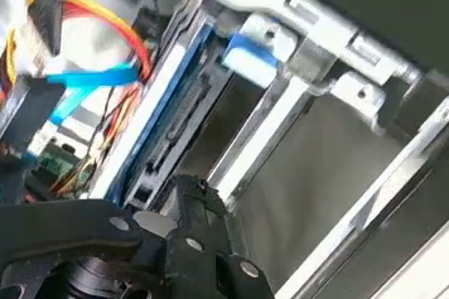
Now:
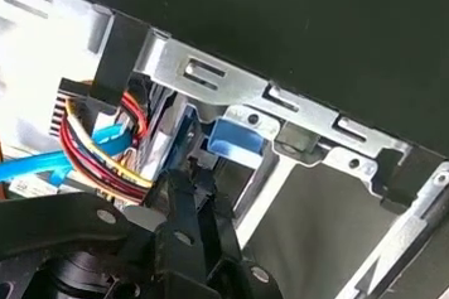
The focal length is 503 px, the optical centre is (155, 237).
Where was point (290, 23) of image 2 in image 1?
out of view
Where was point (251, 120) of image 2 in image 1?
[268, 37]
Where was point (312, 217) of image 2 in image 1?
[305, 181]
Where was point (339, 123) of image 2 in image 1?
[356, 41]
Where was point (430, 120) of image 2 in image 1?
[443, 45]
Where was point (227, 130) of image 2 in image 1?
[243, 46]
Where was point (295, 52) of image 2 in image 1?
out of view
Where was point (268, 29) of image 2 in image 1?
out of view
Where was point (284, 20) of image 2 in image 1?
out of view
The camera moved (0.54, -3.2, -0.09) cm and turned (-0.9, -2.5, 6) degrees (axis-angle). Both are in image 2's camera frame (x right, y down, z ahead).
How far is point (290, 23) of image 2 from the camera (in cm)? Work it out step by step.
In image 1: out of view, so can't triangulate
Depth ≈ 12.0 cm
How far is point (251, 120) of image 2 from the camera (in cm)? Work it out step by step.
In image 1: (268, 37)
Lens distortion: small
With the camera's turn undone = (268, 37) rotated by (0.9, 2.5, -6) degrees = (270, 14)
Shift in y = 14 - 120 = -106 px
Pixels from centre = 14 - 237 = -223 px
Depth = (focal length * move down - pixels from centre * move ahead) / shift = (503 * (-3.2) - (-223) * (-0.09)) / (-106) = (-1609.6 - 20.07) / (-106) = -1629.67 / (-106) = 15.4 cm
